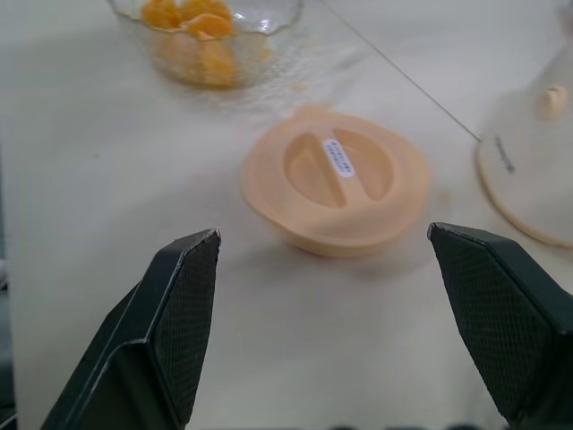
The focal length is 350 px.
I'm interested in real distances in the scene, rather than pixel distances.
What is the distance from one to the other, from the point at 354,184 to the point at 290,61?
19.4cm

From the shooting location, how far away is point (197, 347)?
0.077m

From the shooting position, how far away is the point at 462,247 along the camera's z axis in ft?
0.278

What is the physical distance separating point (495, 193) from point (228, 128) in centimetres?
22.2

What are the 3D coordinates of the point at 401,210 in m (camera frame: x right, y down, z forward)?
(0.081, -0.004, 0.246)

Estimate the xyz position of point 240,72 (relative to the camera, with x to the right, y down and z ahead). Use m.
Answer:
(-0.041, -0.137, 0.331)

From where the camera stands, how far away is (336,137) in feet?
0.906

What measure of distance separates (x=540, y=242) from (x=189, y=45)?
0.317 meters

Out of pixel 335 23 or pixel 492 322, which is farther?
pixel 335 23

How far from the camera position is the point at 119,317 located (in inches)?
2.37

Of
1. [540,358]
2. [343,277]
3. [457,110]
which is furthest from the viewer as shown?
[457,110]

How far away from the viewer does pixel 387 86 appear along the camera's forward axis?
0.364 metres

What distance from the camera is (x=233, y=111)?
316 mm

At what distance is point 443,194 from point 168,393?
0.888 feet

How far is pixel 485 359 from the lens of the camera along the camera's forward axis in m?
0.076

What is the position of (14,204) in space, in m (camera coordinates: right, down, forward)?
(-0.188, -0.009, 0.242)

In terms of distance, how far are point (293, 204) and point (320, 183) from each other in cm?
3.1

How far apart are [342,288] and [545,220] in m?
0.157

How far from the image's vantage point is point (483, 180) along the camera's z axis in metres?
0.298

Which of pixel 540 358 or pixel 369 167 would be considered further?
pixel 369 167

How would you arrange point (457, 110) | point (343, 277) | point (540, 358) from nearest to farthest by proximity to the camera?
point (540, 358) < point (343, 277) < point (457, 110)

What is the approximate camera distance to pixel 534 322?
0.061 meters
